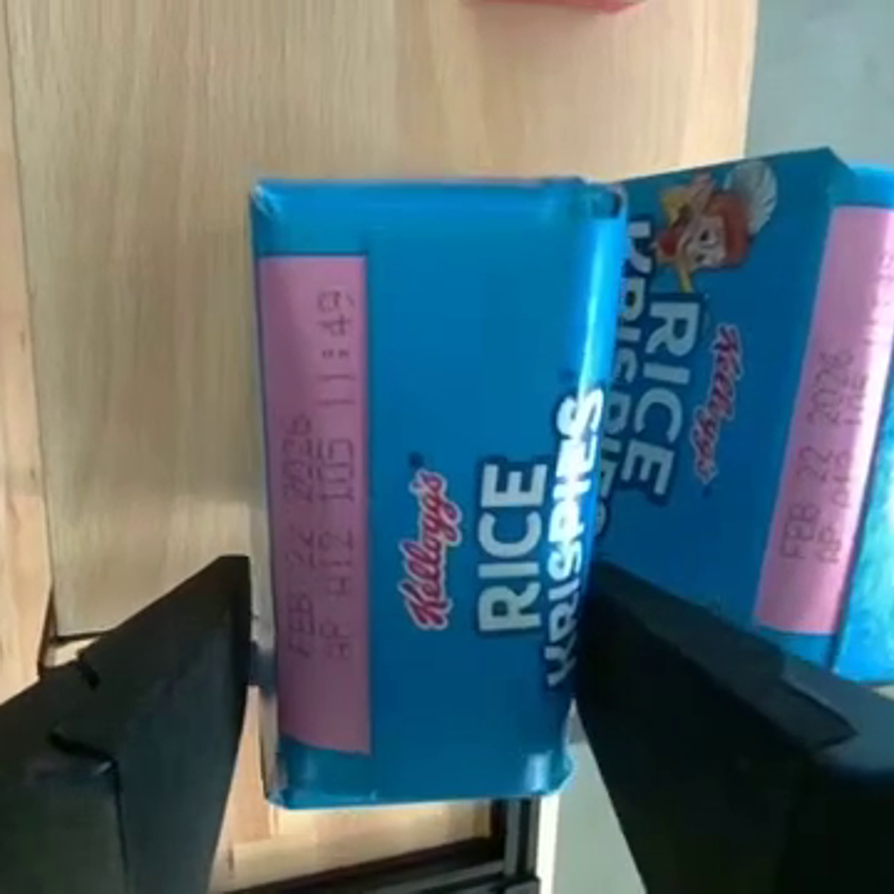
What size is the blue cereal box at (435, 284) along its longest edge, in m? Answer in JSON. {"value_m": 0.071}
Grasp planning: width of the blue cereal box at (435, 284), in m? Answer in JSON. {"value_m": 0.035}
